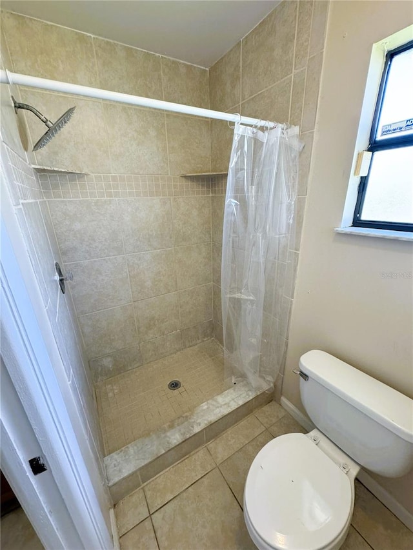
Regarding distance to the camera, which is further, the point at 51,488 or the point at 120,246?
the point at 120,246

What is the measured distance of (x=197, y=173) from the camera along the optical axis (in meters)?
1.69

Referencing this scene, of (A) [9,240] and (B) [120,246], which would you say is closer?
(A) [9,240]

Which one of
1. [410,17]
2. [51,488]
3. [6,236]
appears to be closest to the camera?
[6,236]

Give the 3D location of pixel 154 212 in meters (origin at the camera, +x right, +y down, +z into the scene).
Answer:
(-0.38, -0.46, 1.62)

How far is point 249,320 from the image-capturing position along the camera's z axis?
54.6 inches

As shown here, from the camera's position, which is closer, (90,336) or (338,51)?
(338,51)

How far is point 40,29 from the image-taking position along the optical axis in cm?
111

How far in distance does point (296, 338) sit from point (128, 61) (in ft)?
6.34

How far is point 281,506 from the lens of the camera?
2.57 feet

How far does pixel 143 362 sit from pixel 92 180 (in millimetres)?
1445

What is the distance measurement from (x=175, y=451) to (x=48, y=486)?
0.81 m

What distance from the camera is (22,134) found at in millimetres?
1037

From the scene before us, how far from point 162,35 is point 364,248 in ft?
5.06

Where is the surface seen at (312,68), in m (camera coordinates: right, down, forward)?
(0.46, -0.90, 0.96)

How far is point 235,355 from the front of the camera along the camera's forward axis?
1529 millimetres

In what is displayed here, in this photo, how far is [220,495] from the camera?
111 cm

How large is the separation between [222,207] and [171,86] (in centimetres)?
85

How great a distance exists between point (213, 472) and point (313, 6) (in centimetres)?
224

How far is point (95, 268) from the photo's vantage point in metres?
1.52

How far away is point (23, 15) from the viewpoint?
41.8 inches

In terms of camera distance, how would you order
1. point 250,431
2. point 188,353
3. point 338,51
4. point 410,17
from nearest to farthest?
point 410,17
point 338,51
point 250,431
point 188,353

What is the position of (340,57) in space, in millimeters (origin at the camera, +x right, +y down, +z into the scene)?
(525, -855, 867)
